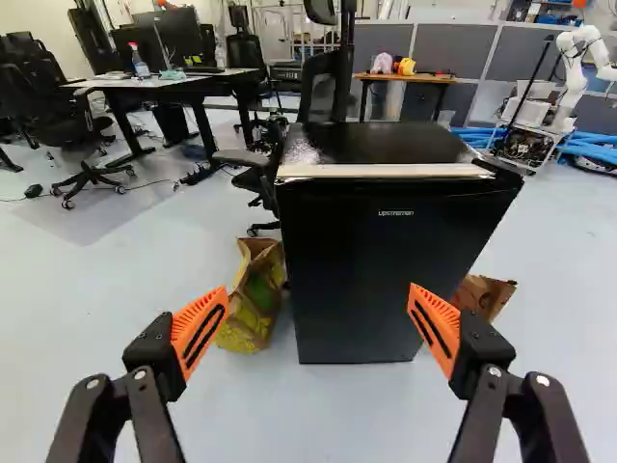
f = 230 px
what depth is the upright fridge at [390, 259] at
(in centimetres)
Roughly 53.0 centimetres
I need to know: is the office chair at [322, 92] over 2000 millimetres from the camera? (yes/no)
No
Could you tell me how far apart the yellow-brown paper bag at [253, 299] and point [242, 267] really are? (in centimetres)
Roughly 14.0 centimetres
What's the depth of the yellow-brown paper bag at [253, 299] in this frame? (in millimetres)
Roughly 942 millimetres
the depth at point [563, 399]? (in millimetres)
Roughly 91 millimetres
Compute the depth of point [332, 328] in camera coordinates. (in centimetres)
Roughly 73.2 centimetres
